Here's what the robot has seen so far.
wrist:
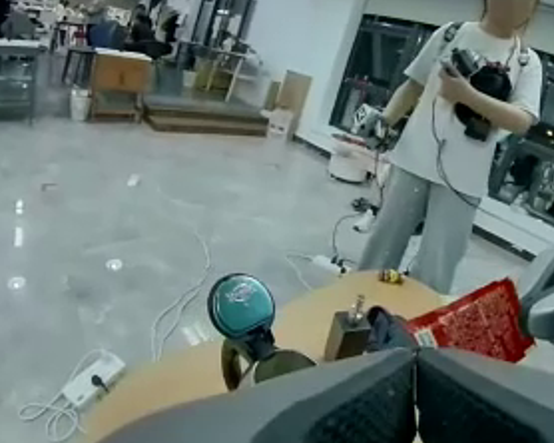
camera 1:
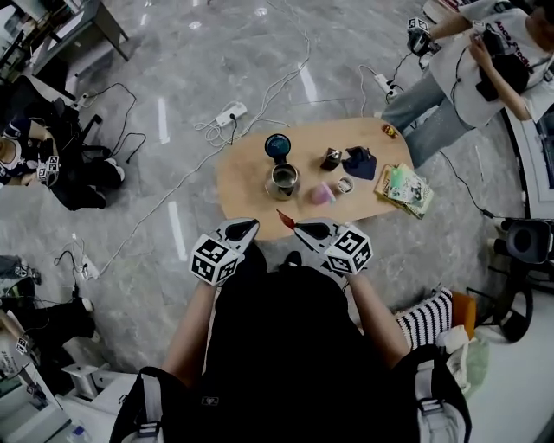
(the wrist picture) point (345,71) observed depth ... 4.2m.
